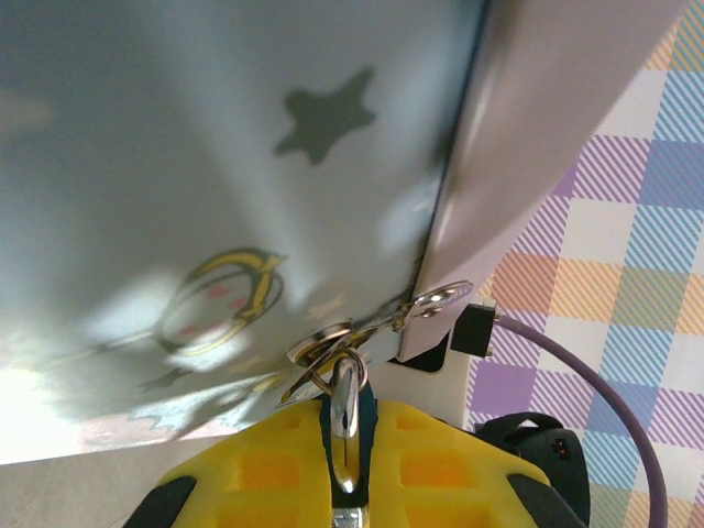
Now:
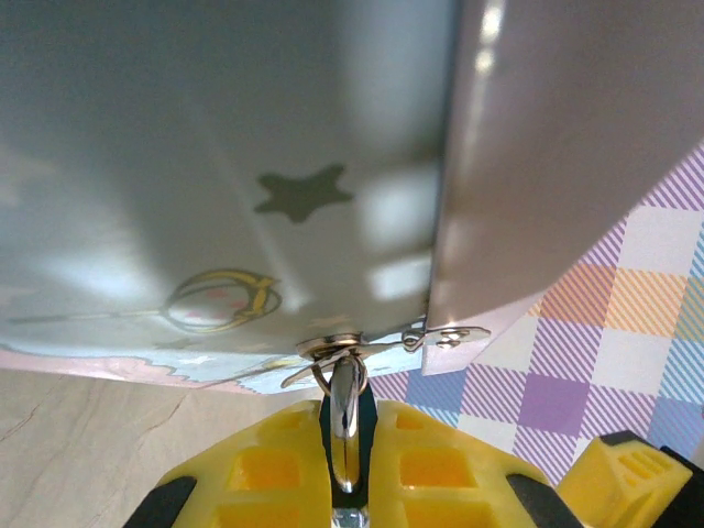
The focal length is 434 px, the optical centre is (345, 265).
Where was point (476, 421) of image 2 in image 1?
hidden
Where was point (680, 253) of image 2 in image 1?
[615, 243]
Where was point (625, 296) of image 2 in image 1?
[567, 284]
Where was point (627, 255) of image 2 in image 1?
[568, 246]
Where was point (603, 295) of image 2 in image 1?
[547, 284]
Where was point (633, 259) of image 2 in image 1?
[573, 249]
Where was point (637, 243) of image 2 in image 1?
[576, 234]
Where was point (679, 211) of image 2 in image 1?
[614, 204]
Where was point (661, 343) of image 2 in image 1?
[601, 329]
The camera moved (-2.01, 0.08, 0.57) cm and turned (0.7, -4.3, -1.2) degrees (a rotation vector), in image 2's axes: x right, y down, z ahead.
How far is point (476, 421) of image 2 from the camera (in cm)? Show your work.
Match in image 1: hidden, so can't triangulate
Depth ≈ 68.2 cm
